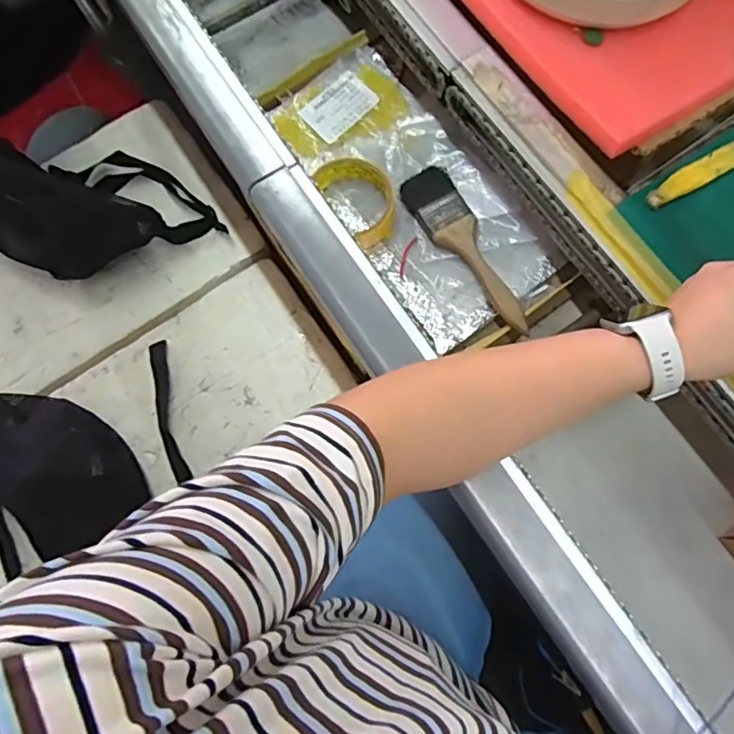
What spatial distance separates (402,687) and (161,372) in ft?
1.607

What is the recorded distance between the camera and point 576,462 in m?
0.513

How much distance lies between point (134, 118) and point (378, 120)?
0.373 m

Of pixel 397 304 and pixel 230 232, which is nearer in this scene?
pixel 397 304

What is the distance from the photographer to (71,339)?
0.697 meters

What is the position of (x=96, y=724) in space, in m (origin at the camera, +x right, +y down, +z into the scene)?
(-0.088, 0.117, 0.195)

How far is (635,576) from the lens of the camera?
0.492 metres

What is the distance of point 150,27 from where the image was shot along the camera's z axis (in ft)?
1.692

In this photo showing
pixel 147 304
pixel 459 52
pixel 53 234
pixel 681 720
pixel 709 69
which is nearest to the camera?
pixel 681 720

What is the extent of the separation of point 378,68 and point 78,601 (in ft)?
1.859

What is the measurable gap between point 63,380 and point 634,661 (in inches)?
25.81

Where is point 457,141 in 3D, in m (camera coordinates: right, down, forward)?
(0.093, -0.229, 0.545)

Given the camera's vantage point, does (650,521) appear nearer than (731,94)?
No

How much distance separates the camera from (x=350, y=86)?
1.902 feet

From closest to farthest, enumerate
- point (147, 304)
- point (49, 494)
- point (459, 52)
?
point (459, 52), point (49, 494), point (147, 304)

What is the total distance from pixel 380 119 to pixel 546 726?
2.222ft

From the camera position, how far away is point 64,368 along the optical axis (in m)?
0.694

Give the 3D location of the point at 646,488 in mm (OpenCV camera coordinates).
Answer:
(262, 112, 506)

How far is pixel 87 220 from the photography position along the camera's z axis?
64.0cm

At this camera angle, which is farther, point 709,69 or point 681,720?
point 709,69

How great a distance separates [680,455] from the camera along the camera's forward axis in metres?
0.505

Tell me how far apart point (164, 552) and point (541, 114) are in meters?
0.436

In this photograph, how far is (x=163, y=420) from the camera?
0.666 metres
